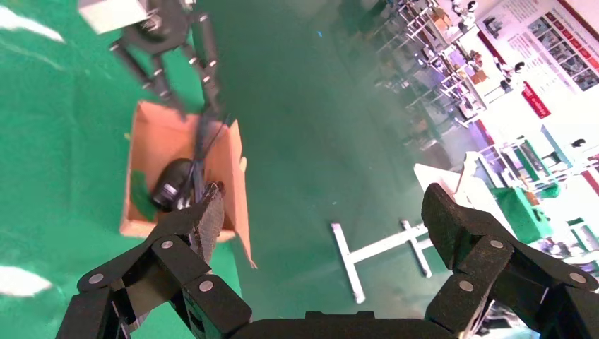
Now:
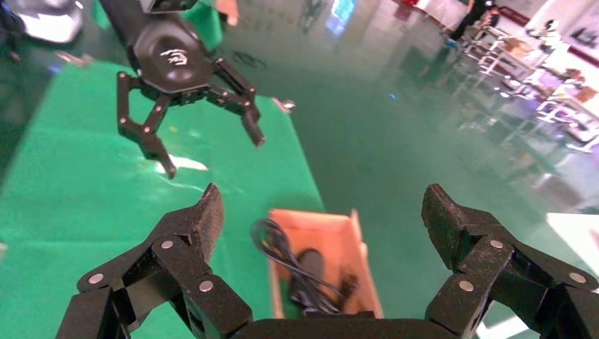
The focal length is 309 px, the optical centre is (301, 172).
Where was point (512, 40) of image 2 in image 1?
[439, 11]
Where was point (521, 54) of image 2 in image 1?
[443, 26]
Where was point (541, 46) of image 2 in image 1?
[459, 24]
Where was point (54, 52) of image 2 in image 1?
out of view
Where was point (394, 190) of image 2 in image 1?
[300, 127]
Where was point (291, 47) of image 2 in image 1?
out of view
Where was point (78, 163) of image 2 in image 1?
out of view
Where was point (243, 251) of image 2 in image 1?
[98, 138]
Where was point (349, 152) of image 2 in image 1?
[263, 80]
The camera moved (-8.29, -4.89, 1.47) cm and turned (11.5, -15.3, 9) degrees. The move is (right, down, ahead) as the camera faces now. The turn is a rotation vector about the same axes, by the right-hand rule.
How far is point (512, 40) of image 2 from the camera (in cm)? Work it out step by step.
Match in image 1: (439, 11)
Lens distortion: small
Without the rotation = (439, 11) rotated by (-11.5, 15.3, -9) degrees = (508, 39)
Disparity in x = 508 − 512 = -4 px, too small to triangulate
Depth ≈ 587.1 cm
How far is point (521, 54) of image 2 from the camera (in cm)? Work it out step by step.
Match in image 1: (443, 26)
Lens distortion: small
Without the rotation = (443, 26) rotated by (-11.5, 15.3, -9) degrees = (517, 51)
Disparity in x = 517 − 521 = -4 px, too small to triangulate
Depth ≈ 574.6 cm
